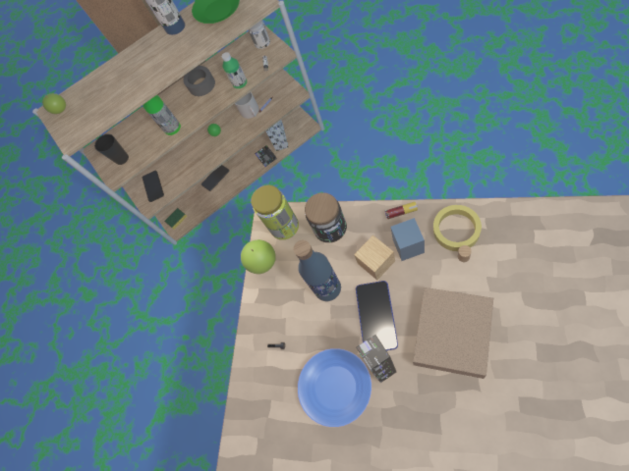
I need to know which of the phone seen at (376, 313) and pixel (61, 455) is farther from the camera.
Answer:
pixel (61, 455)
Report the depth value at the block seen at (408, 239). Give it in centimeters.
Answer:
93.0
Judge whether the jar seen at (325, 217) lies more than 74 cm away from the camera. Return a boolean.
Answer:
true
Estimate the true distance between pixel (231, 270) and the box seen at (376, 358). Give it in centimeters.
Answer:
143.7
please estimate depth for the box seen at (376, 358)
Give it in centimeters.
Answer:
73.8
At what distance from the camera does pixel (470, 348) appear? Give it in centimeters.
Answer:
84.4
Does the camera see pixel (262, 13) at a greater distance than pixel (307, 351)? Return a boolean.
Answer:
true
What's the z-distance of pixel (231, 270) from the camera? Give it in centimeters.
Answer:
209.7
